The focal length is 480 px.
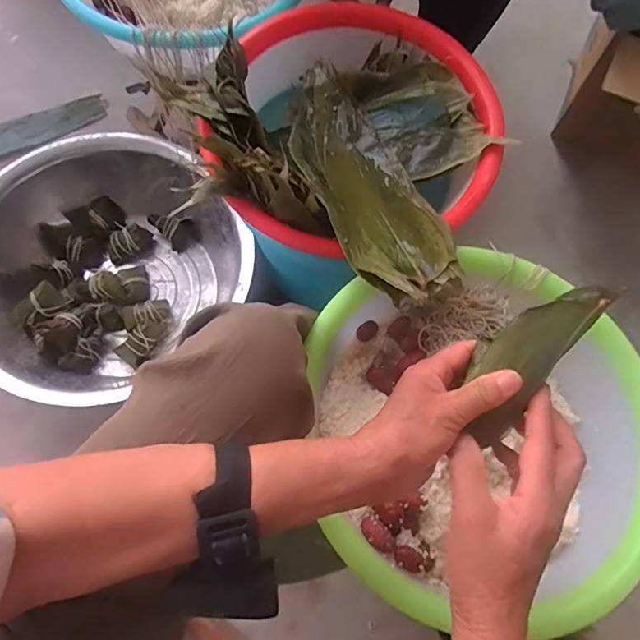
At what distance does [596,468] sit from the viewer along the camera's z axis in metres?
0.55

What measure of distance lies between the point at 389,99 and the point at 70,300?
2.044 feet

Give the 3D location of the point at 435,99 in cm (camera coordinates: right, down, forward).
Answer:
(15.2, -29.2, 63.9)

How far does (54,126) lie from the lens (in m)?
1.04

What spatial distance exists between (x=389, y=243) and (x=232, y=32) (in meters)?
0.35

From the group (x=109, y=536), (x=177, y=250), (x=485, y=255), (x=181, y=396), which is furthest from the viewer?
(x=177, y=250)

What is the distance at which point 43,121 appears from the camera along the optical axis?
1.05 metres

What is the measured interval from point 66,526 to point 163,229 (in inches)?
29.44

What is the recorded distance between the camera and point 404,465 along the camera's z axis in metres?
0.31

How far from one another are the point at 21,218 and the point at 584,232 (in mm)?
1132

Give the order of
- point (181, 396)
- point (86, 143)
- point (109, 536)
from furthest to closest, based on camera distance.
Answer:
point (86, 143)
point (181, 396)
point (109, 536)

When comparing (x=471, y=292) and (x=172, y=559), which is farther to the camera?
(x=471, y=292)

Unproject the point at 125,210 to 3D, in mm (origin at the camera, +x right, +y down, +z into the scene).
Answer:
(-420, -236, 1032)

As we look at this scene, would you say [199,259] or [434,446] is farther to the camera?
[199,259]

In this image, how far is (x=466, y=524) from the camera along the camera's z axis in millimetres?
305

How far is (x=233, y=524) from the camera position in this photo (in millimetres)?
289

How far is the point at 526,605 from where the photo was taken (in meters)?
0.29

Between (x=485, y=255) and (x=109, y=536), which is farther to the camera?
(x=485, y=255)

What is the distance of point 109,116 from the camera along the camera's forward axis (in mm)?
1070

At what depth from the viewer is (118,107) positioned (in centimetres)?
106.3

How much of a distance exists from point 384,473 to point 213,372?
0.448ft

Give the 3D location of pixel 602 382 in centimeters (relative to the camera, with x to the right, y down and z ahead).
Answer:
(32.9, 7.3, 57.0)

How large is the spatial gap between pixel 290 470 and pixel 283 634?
22.67 inches
